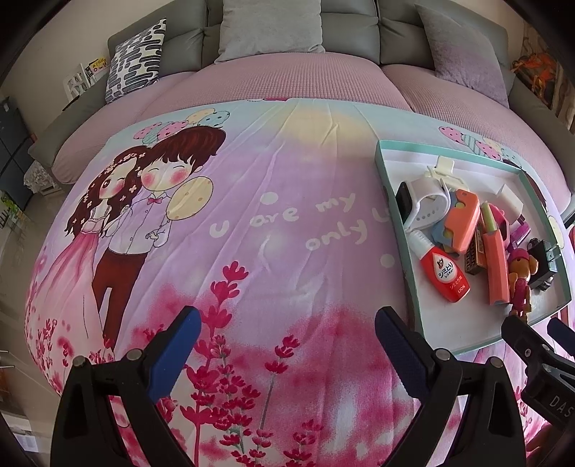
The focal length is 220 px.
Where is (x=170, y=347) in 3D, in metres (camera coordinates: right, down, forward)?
(-0.047, 0.041, 0.075)

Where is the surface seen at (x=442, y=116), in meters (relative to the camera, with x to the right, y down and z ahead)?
(0.362, -0.304, 0.350)

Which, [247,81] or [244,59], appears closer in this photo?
[247,81]

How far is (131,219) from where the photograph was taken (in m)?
0.238

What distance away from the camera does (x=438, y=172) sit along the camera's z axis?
194 mm

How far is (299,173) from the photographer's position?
0.792 ft

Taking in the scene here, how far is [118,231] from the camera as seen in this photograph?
0.755 ft

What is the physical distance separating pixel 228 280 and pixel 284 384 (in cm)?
9.9

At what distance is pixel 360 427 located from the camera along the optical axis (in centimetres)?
11.6

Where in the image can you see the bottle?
(445, 273)

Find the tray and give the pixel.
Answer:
(386, 186)

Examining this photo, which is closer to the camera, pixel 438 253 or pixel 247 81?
pixel 438 253

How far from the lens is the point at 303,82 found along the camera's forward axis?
1.300 ft

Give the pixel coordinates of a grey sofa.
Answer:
[352,32]

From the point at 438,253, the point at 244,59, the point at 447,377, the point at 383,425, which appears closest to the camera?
the point at 447,377

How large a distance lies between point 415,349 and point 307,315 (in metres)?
0.105

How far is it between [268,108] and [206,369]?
381mm

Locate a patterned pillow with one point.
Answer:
[135, 61]

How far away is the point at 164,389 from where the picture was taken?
0.202 ft

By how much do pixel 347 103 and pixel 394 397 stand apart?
420mm

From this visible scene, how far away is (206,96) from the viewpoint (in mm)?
420

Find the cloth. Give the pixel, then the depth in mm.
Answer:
(252, 200), 230 mm
